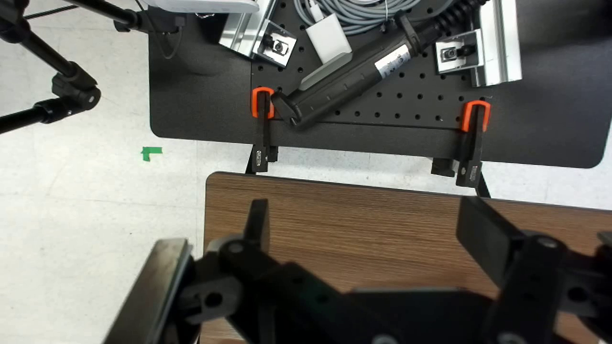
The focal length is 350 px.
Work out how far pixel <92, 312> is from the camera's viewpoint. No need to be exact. approximately 55 inches
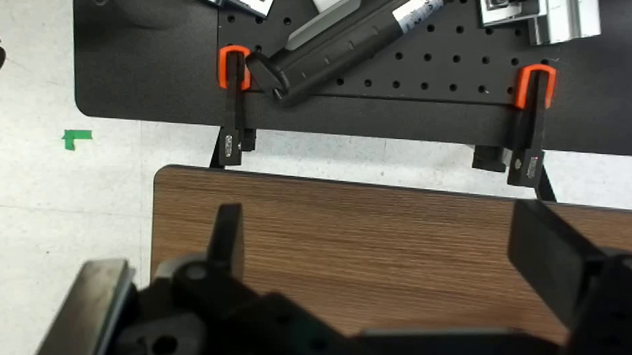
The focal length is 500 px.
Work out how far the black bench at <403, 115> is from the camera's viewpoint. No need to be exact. approximately 21 inches
